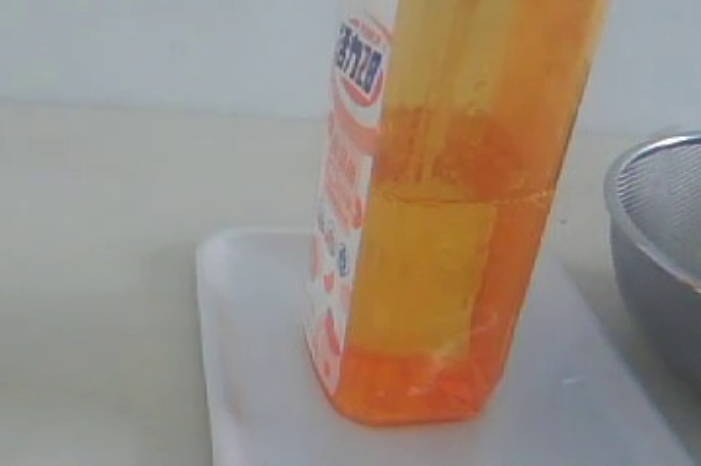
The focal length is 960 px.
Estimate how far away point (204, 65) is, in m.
0.643
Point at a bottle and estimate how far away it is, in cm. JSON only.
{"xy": [475, 0], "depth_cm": 31.1}
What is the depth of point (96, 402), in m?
0.403
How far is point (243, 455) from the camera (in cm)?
38.6
